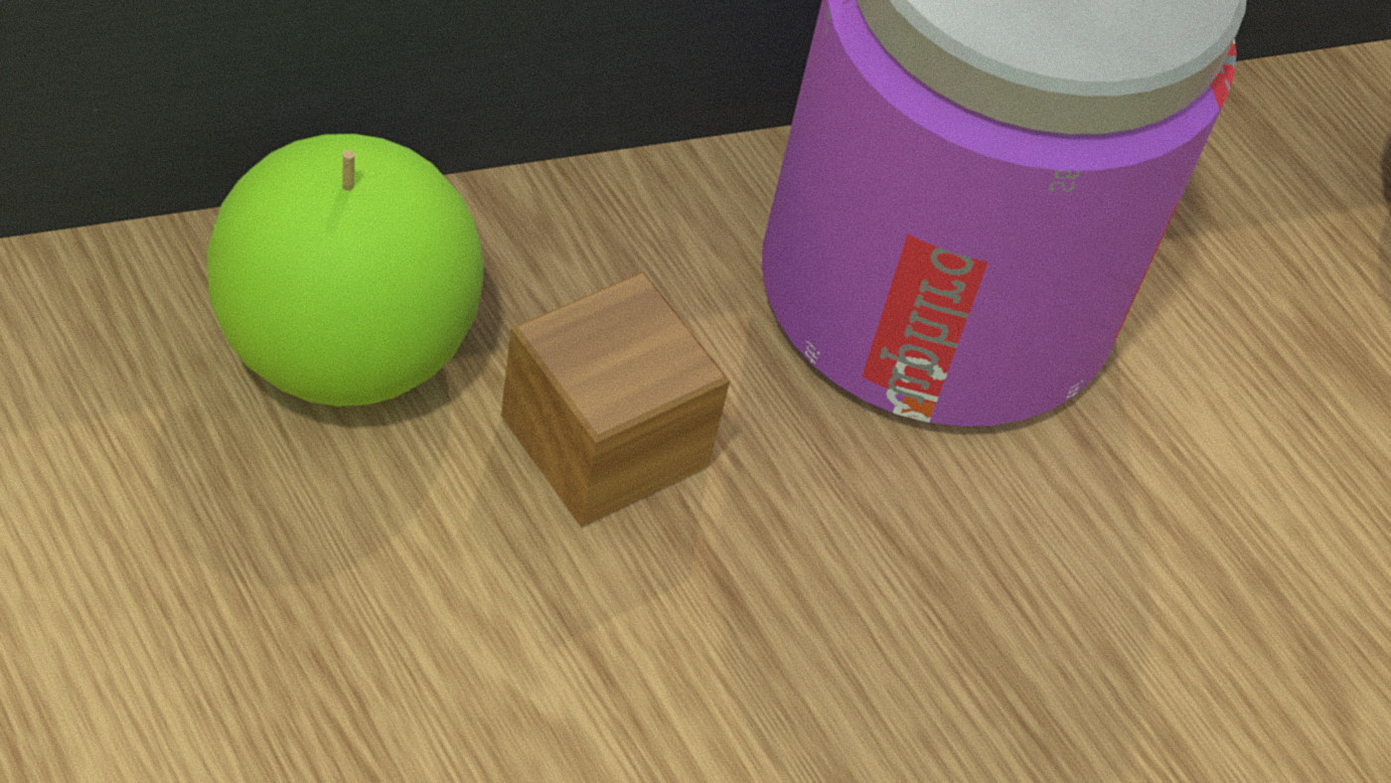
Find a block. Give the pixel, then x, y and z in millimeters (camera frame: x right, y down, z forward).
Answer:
[612, 397], at (-18, 1, 494)

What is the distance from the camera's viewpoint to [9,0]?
1.586 ft

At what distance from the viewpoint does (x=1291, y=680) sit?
1.692ft

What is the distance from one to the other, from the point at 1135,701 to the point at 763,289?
0.439 feet

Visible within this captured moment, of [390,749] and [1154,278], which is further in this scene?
[1154,278]

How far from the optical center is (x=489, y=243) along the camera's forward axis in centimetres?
55.9

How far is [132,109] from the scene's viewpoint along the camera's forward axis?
1.706 ft

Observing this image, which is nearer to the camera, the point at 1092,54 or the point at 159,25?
the point at 1092,54

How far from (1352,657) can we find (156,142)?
0.969ft

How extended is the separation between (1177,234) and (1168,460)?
2.84 inches

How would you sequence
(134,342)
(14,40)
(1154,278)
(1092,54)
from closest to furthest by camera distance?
(1092,54), (14,40), (134,342), (1154,278)

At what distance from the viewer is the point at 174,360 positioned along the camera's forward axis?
0.526 metres

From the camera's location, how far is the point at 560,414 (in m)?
0.498

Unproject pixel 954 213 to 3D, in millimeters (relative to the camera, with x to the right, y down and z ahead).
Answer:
(54, -37, 482)

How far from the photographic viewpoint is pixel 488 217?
1.851 feet

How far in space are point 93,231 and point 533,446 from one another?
11.9 cm

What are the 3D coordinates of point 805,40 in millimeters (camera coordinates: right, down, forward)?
(27, -87, 571)

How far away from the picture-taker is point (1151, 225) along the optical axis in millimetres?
499
